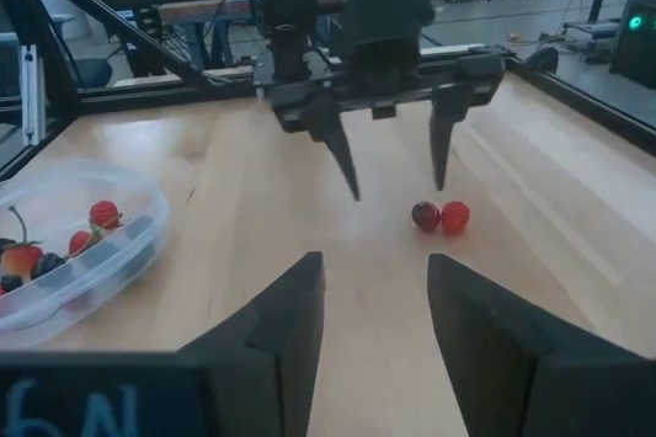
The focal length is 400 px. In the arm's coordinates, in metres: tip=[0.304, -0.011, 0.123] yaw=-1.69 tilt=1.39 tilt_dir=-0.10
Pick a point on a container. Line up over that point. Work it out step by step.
Container: pixel (20, 319)
Going straight down, the gripper lands: below the picture
Error right in the picture ≈ -0.206 m
Error up in the picture ≈ 0.086 m
Picture right, in the arm's axes = (cos(yaw), sin(yaw)) = (cos(-1.69), sin(-1.69)) = (-0.119, -0.993)
Picture up, in the arm's axes = (-sin(yaw), cos(yaw)) = (0.993, -0.119)
Move = error right × picture right + error up × picture up = -0.206 × (-0.119, -0.993) + 0.086 × (0.993, -0.119) = (0.110, 0.194) m
Goal = tip + move = (0.304, -0.011) + (0.110, 0.194) = (0.414, 0.183) m
Length of the move = √(0.110² + 0.194²) = 0.223 m
Already lined up (within 0.02 m)? 0.223 ≥ 0.02, so no
